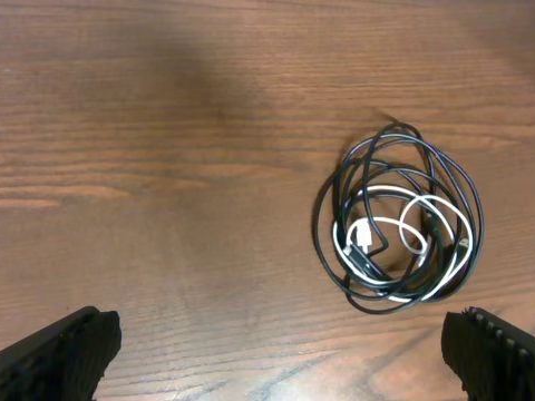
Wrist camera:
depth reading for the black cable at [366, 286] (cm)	34.9
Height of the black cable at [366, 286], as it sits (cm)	3.0
